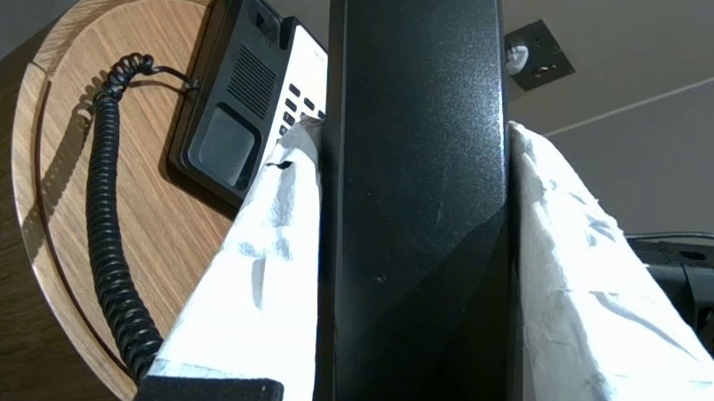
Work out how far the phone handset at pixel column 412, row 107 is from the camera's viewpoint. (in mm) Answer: Somewhere near 104 mm.
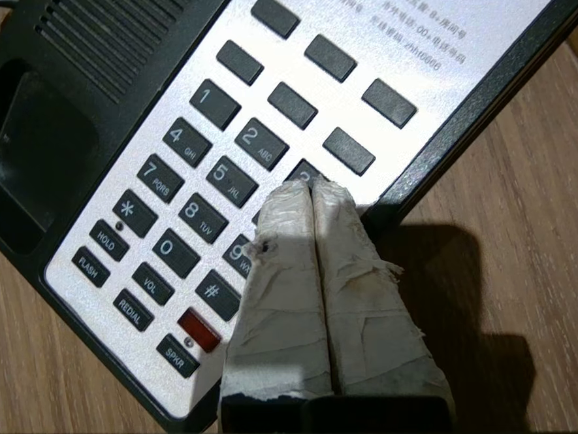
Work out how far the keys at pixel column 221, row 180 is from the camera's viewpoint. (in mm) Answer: Somewhere near 136 mm.
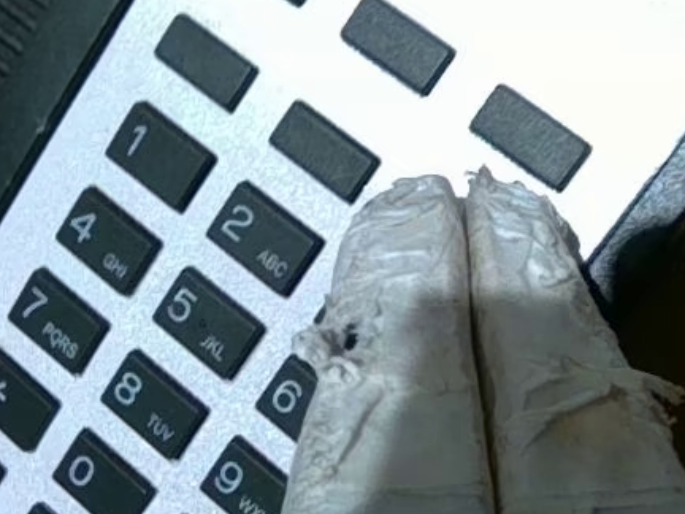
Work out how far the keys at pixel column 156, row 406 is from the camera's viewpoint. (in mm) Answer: Somewhere near 154 mm.
